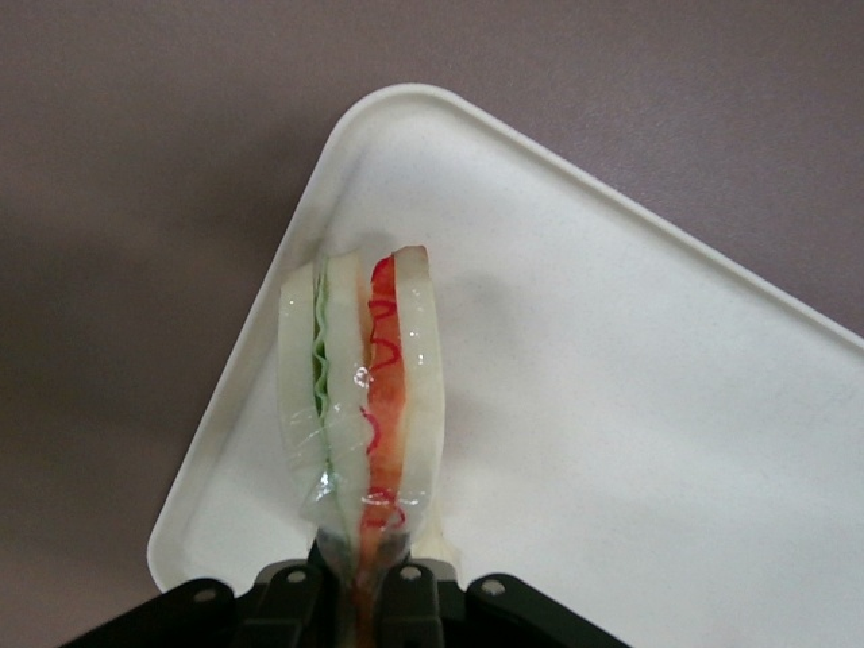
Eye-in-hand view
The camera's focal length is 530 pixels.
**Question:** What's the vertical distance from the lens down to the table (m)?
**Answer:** The camera is at 0.211 m.

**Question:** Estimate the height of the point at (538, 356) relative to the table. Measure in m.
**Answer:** It's 0.000 m up.

